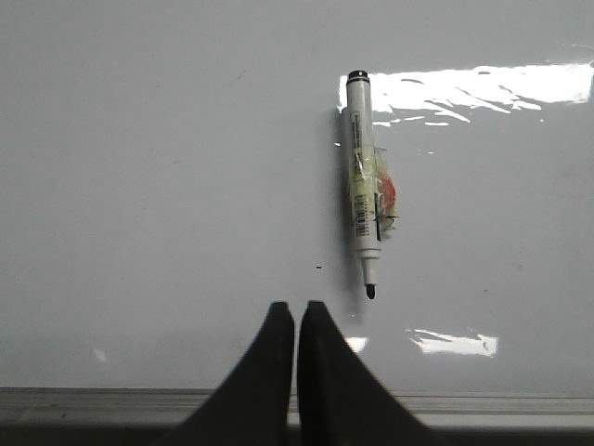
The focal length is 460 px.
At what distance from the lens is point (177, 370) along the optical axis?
0.25m

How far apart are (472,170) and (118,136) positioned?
224mm

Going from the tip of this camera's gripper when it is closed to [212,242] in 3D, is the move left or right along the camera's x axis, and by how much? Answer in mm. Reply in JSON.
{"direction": "left", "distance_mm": 51}

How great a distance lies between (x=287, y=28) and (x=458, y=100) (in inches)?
4.91

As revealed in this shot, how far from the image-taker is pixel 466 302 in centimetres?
26.4

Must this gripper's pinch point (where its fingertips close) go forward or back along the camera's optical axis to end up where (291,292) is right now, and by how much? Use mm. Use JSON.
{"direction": "forward", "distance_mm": 148}

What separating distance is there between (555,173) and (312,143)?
15.2cm

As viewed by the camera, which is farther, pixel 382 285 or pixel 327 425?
pixel 382 285

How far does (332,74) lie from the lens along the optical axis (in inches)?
12.00

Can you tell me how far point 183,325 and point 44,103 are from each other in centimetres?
16.9

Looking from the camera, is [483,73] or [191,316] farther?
[483,73]

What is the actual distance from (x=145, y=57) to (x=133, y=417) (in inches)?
8.66

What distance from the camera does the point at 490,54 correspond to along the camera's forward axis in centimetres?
30.9

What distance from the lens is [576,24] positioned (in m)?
0.32

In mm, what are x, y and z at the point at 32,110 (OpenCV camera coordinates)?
(-169, -60, 294)

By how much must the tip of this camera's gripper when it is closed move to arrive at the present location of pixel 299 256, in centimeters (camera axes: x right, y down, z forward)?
(0.1, -0.2, 15.4)

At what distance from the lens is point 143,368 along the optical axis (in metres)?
0.25

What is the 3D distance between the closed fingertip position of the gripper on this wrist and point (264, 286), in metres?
0.15

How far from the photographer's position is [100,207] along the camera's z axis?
277 millimetres

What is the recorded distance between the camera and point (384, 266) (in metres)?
0.27

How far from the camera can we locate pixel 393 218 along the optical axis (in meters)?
0.27

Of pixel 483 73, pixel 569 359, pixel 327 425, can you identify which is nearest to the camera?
pixel 327 425

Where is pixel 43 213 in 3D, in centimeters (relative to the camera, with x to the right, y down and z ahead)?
(-15.1, 0.5, 27.5)

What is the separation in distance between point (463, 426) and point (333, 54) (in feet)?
0.77

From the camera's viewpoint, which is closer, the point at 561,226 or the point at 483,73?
the point at 561,226

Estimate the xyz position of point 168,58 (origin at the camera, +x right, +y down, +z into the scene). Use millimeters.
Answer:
(-86, -98, 307)

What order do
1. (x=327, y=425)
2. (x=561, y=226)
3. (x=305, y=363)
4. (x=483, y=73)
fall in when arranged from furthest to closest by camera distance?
1. (x=483, y=73)
2. (x=561, y=226)
3. (x=305, y=363)
4. (x=327, y=425)
